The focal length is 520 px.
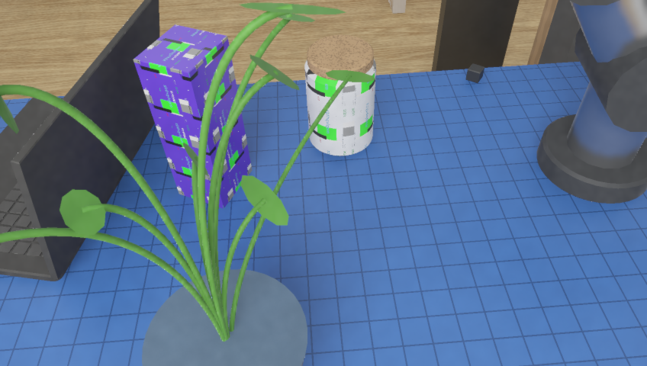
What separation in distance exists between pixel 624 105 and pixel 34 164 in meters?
0.58

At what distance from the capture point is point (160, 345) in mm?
401

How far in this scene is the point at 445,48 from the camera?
202.8cm

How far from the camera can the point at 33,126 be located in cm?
75.4

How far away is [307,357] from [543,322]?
0.24 m

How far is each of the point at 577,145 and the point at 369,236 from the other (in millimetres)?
282

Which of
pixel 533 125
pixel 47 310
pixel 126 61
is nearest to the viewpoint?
pixel 47 310

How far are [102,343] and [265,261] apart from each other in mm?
186

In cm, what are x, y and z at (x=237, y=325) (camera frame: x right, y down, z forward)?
(-6.8, 11.3, 41.1)

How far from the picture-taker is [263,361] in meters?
0.39

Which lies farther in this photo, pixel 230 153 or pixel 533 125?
pixel 533 125

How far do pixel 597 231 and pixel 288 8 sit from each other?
52.9 centimetres

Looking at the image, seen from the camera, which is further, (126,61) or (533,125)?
(533,125)

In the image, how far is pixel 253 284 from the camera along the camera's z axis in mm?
436

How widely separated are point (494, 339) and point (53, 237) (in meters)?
0.46

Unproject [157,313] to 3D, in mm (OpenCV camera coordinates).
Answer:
(-135, 106, 420)

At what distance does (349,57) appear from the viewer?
2.055 feet

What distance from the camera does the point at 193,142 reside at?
57.9cm

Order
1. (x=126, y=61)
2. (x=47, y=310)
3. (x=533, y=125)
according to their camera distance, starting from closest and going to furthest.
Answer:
(x=47, y=310), (x=126, y=61), (x=533, y=125)

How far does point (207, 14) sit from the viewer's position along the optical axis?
2.66m

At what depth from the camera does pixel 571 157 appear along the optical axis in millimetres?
645

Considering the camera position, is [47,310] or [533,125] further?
[533,125]

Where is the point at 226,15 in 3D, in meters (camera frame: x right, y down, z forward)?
(-0.492, -0.854, 2.643)
